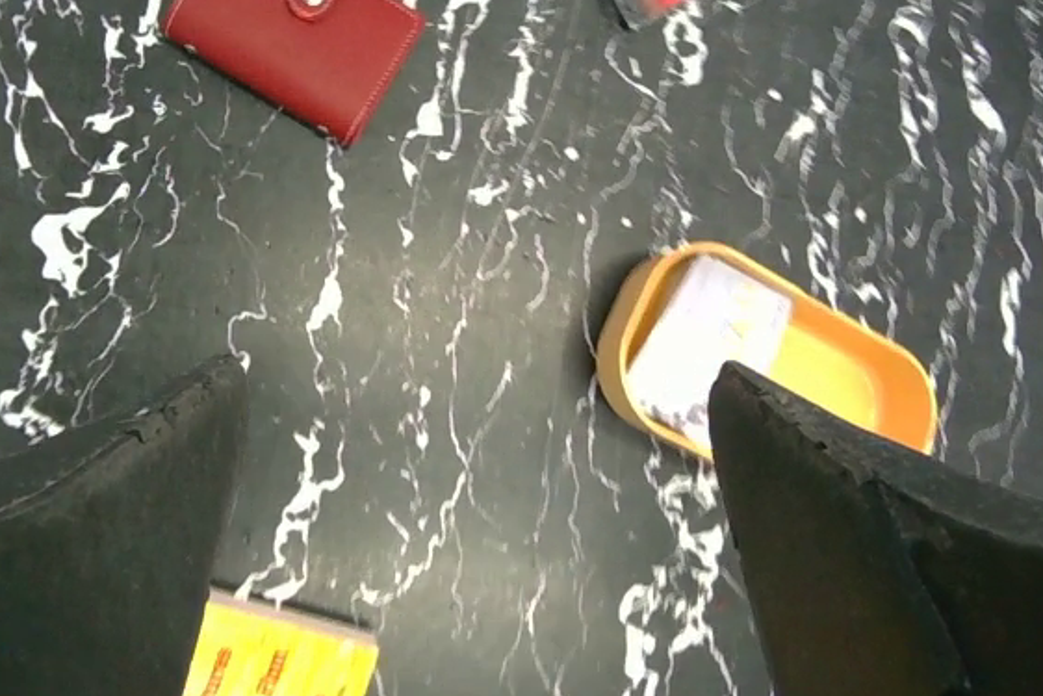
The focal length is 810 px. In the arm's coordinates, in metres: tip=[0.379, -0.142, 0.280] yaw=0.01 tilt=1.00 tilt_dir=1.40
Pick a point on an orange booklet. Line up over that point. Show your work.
Orange booklet: at (281, 661)
Spot straight below the gripper: (337, 361)
Gap right in the image: about -0.025 m
Gap up in the image: about -0.137 m
Image right, in the arm's axes = (cos(yaw), sin(yaw)) = (cos(0.01), sin(0.01)) = (1.000, 0.010)
Image up, in the arm's axes = (-sin(yaw), cos(yaw)) = (-0.010, 1.000)
Move = gap right * image right + gap up * image up = -0.025 * (1.000, 0.010) + (-0.137) * (-0.010, 1.000) = (-0.024, -0.137) m
New position = tip + move = (0.379, -0.142) + (-0.024, -0.137) = (0.355, -0.279) m
Length of the move = sqrt((-0.024)^2 + (-0.137)^2) = 0.139 m
Lined up already (within 0.02 m)? 0.139 >= 0.02, so no
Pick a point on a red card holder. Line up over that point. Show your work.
Red card holder: at (281, 15)
Spot straight below the gripper: (337, 361)
Gap right in the image: about -0.033 m
Gap up in the image: about 0.166 m
Image right, in the arm's axes = (cos(yaw), sin(yaw)) = (cos(0.01), sin(0.01)) = (1.000, 0.010)
Image up, in the arm's axes = (-sin(yaw), cos(yaw)) = (-0.010, 1.000)
Move = gap right * image right + gap up * image up = -0.033 * (1.000, 0.010) + 0.166 * (-0.010, 1.000) = (-0.035, 0.166) m
New position = tip + move = (0.379, -0.142) + (-0.035, 0.166) = (0.344, 0.024) m
Length of the move = sqrt((-0.035)^2 + 0.166^2) = 0.170 m
Lined up already (within 0.02 m)? 0.170 >= 0.02, so no
